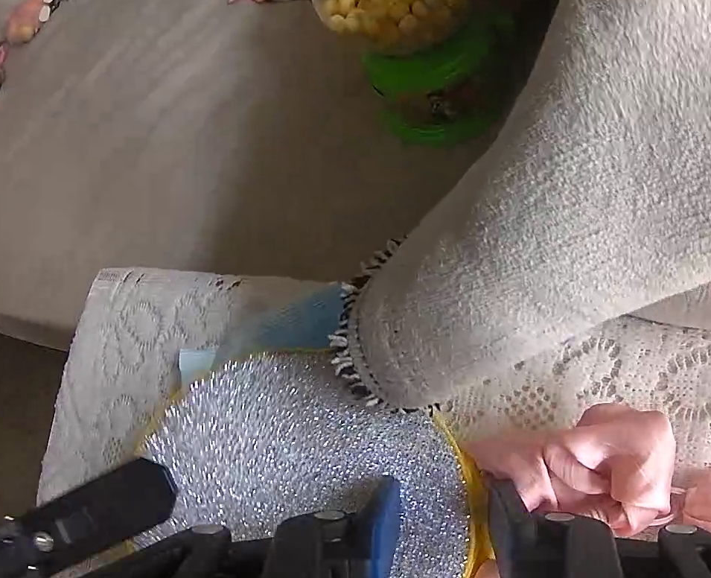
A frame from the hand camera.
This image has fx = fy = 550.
[INFO] pixel (407, 217) depth: 31.2 centimetres
[INFO] camera distance pixel (138, 79) minus pixel (153, 316): 23.9 centimetres
[INFO] camera-to-pixel (310, 468) distance: 13.7 centimetres
